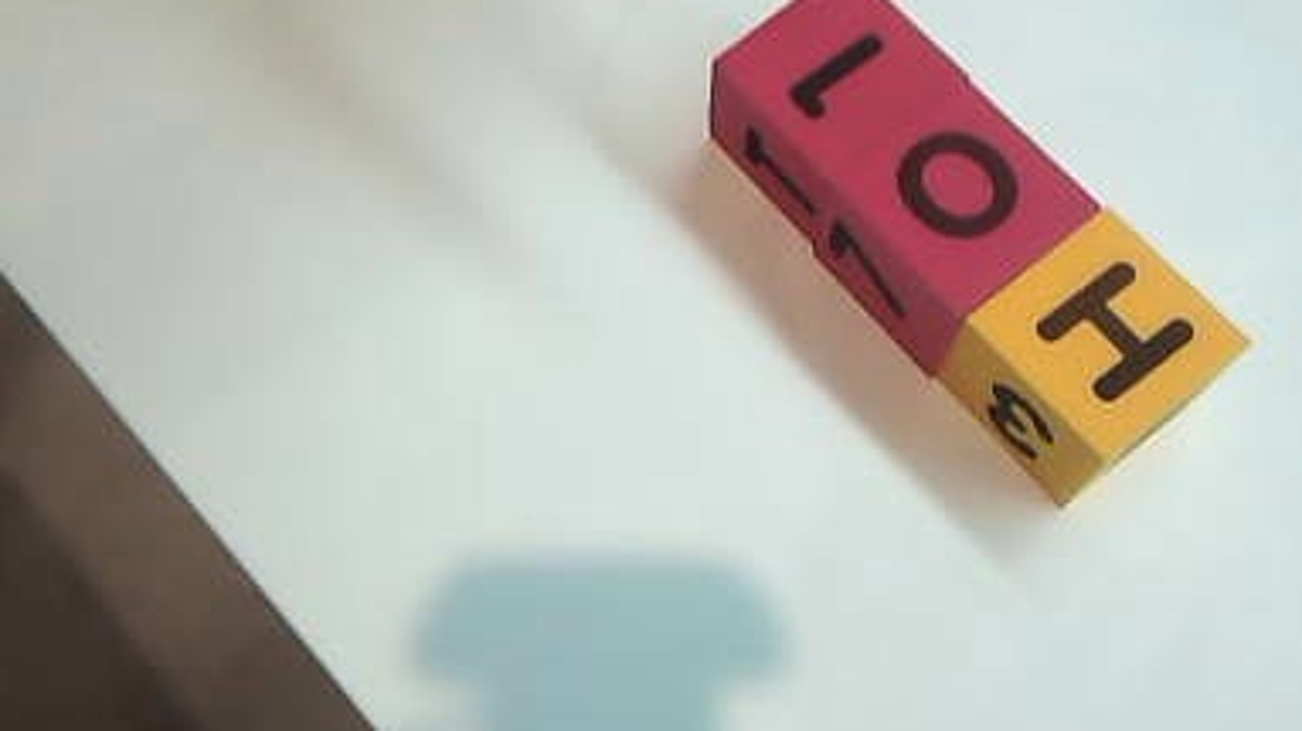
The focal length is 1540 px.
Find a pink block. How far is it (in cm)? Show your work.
Pixel: (814, 90)
Opposite edges: (750, 172), (899, 14)
Size in pixels = √((899 − 750)² + (172 − 14)²) = 217 px
True size ≈ 6.0 cm
Distance = focal length × true size ÷ size in pixels = 1540 × 6.0 ÷ 217 = 42.6 cm
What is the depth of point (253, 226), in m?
0.477
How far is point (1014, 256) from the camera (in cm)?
38.3
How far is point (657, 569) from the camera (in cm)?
42.8
